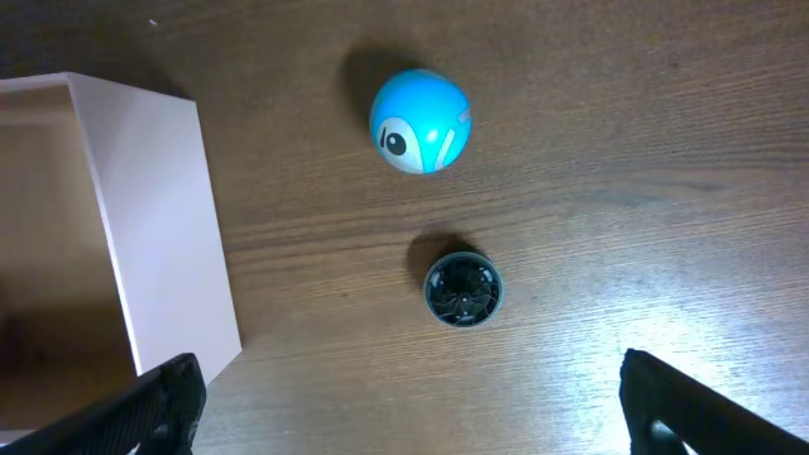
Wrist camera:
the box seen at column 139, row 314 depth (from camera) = 8.3in
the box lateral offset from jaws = 5.3in to the left
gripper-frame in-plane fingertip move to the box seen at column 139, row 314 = 5.3in to the left, 2.3in down
